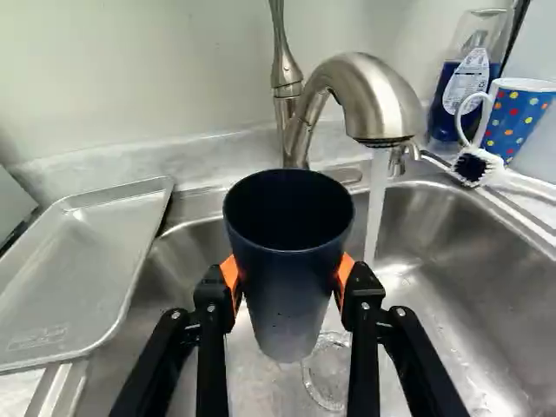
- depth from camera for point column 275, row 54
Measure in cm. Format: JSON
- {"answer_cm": 27.3}
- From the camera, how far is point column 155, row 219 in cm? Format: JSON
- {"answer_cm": 33.4}
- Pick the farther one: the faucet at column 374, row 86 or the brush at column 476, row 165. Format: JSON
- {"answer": "brush"}
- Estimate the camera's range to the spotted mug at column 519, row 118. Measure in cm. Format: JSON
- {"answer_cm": 30.9}
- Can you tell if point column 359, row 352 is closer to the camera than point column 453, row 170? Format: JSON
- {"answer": true}
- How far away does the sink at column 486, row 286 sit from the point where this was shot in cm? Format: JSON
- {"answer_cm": 32.9}
